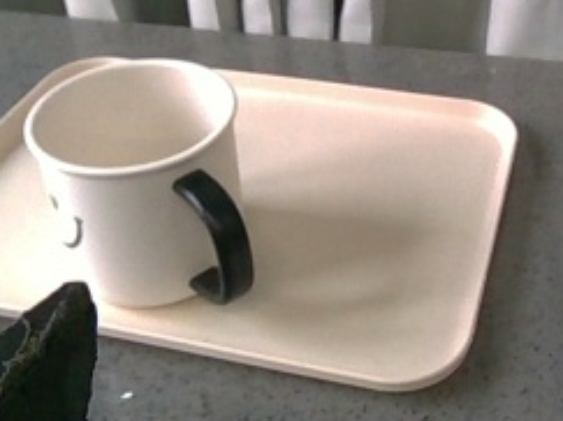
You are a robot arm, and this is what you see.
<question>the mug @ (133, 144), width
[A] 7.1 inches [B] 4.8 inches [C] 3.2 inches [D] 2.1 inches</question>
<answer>C</answer>
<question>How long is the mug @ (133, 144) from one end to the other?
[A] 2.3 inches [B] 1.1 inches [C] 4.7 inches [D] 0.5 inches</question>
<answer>C</answer>
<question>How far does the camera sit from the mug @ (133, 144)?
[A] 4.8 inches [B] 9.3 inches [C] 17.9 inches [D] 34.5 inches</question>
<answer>C</answer>
